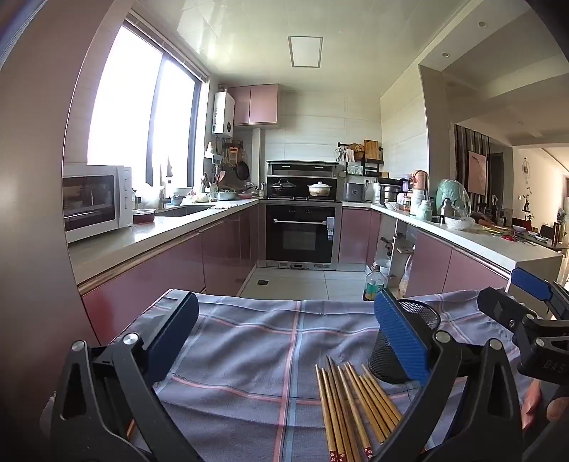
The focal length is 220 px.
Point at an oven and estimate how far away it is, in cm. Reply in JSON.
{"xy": [301, 235], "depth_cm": 238.9}
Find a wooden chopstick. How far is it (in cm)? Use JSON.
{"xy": [324, 406], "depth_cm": 19.4}
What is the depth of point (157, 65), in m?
1.161
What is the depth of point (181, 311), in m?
0.090
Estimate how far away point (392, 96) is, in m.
2.036
